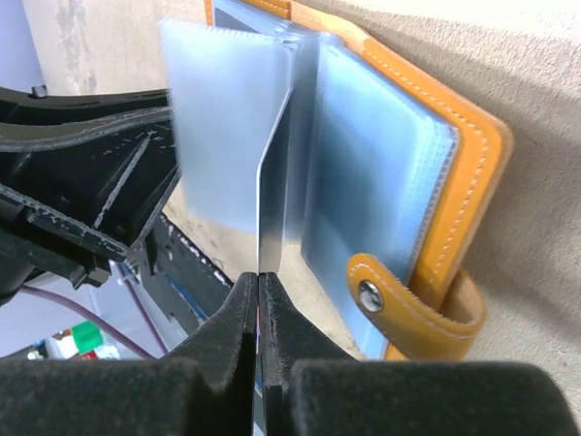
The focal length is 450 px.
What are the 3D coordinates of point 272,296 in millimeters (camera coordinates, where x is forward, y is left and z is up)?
(117, 5, -20)

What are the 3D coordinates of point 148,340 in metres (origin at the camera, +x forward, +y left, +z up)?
(0.548, 0.180, -0.154)

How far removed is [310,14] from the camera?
15.5 centimetres

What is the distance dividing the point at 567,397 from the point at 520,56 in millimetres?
97

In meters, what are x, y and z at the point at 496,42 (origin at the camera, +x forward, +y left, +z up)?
(0.117, -0.052, 0.044)

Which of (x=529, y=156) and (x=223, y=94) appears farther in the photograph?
(x=223, y=94)

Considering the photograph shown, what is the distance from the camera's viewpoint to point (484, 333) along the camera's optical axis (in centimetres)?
14.9

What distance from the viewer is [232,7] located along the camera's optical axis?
0.568ft

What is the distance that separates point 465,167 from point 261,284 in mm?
62

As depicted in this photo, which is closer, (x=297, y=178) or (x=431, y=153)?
(x=431, y=153)

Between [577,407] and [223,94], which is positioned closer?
[577,407]

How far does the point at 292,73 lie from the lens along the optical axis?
15.2 cm

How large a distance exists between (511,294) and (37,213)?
0.17m

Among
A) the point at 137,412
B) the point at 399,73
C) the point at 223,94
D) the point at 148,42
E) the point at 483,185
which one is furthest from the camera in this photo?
the point at 148,42

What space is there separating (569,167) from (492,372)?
97 mm

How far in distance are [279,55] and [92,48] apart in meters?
0.29

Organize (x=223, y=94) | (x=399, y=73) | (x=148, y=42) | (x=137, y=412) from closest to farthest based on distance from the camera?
(x=137, y=412) → (x=399, y=73) → (x=223, y=94) → (x=148, y=42)

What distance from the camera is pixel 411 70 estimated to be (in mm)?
120

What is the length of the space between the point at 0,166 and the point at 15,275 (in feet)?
0.19

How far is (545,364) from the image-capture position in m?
0.14

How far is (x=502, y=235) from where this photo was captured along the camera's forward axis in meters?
0.13

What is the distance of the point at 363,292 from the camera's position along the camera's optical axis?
0.13 meters

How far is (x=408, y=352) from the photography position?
121mm
